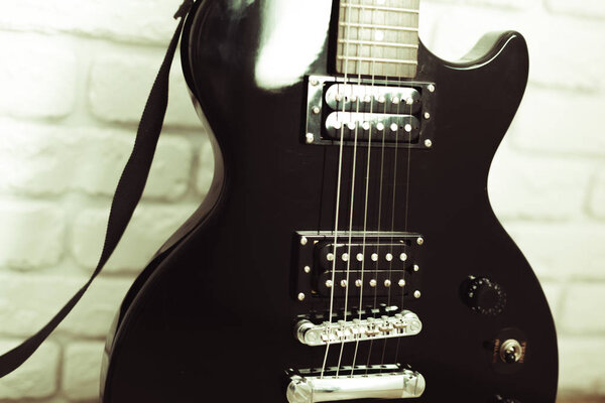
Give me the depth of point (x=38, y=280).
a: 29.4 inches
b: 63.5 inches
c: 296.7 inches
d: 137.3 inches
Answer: a
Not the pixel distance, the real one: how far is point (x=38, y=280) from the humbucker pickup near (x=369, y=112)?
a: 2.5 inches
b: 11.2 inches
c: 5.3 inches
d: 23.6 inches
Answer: b
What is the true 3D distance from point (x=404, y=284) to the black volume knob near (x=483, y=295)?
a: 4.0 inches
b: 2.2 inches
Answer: b
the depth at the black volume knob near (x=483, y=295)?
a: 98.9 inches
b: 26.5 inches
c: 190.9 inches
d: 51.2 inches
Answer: b
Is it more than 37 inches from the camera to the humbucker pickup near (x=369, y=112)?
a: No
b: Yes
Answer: a
